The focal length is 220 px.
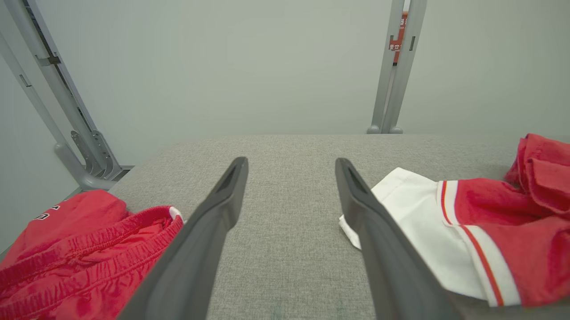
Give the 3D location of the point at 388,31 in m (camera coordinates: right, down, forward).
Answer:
(0.270, -0.313, 0.551)

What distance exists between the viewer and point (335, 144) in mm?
363

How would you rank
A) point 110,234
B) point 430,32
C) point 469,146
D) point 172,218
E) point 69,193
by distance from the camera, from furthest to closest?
point 69,193, point 430,32, point 469,146, point 172,218, point 110,234

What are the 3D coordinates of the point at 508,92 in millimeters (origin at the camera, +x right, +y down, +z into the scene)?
(646, -175, 594)

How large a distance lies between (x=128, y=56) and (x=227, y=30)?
1.027ft

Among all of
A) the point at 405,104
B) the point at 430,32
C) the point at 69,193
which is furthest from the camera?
the point at 69,193

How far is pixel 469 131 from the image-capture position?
2.195ft

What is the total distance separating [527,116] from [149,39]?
1141 mm

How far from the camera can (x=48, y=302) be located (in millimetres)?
151

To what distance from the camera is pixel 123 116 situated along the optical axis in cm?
74.0

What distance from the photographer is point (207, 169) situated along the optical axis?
326 millimetres

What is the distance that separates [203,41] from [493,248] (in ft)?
2.275

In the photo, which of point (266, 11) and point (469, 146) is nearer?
point (469, 146)

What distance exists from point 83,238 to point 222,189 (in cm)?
19.1

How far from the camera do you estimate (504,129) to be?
0.653m

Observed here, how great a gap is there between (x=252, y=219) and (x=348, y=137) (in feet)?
0.768

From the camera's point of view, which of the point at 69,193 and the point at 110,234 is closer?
the point at 110,234

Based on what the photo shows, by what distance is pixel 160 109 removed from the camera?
714 mm

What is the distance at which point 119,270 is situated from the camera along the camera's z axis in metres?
0.170

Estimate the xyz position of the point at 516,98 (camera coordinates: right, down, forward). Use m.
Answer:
(0.680, -0.158, 0.602)

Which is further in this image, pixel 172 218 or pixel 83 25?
pixel 83 25

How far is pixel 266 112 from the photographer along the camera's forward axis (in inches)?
27.33

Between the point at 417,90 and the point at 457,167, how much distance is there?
0.410 m
